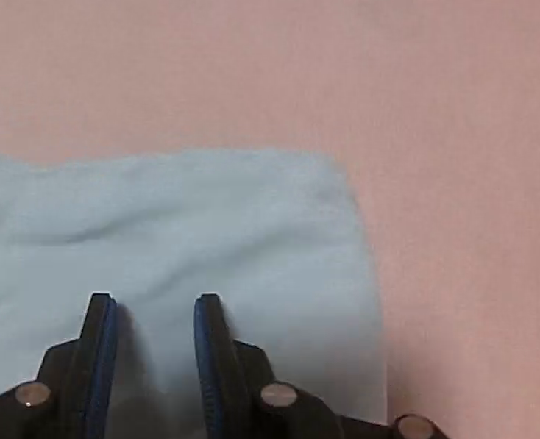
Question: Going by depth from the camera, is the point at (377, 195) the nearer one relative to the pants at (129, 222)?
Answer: No.

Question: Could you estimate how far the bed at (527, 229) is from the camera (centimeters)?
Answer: ~17.5 centimetres.

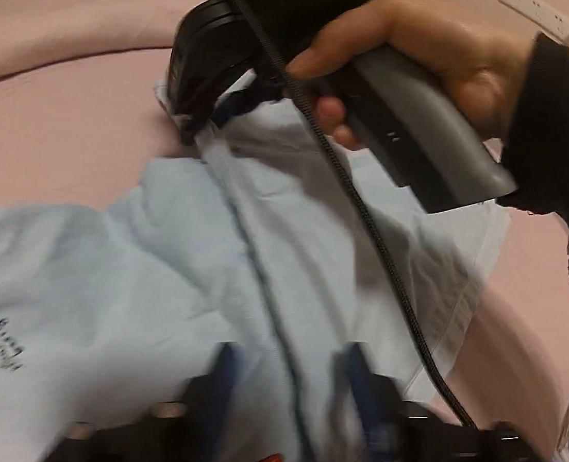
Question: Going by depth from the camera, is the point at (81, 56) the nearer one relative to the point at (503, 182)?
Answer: No.

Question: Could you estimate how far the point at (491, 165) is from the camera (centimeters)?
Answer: ~10.1 centimetres.

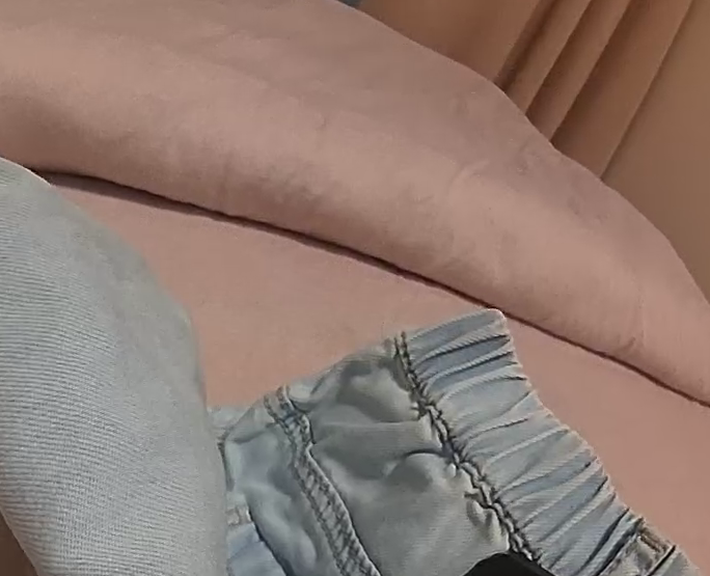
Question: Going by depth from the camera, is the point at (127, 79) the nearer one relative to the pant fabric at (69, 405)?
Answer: No.

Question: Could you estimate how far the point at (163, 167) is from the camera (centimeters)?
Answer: ~36.8 centimetres.

